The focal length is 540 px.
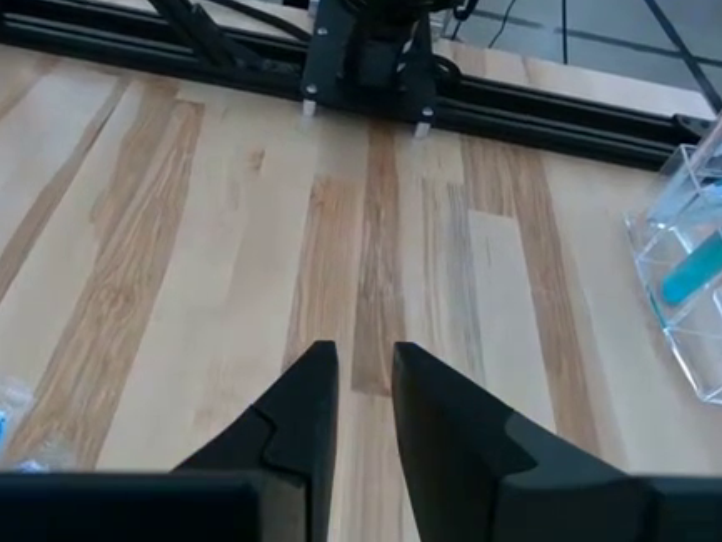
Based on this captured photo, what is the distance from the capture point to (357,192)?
1.464 ft

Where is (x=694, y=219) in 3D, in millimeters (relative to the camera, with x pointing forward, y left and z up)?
(431, -251, 39)

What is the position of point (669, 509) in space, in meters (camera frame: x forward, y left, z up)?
(0.037, -0.020, -0.016)

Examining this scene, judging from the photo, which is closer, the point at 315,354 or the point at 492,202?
the point at 315,354

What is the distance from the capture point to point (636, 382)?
386 millimetres

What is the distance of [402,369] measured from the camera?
0.313ft

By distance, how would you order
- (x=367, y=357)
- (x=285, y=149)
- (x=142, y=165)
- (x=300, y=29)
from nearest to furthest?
(x=367, y=357) → (x=142, y=165) → (x=285, y=149) → (x=300, y=29)

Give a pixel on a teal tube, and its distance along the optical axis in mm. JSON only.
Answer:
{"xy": [714, 254], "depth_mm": 404}

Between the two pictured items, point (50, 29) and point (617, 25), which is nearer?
point (50, 29)

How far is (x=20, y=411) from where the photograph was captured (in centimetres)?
27.7

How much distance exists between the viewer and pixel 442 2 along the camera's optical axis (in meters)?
0.44

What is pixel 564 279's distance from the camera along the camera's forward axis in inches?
17.10

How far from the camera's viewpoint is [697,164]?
432 mm

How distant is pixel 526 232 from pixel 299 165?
19.5 cm

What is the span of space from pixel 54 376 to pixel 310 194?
0.748ft

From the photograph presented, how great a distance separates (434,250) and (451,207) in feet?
0.18

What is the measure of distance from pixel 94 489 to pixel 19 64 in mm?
548

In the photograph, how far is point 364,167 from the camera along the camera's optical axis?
0.47 m
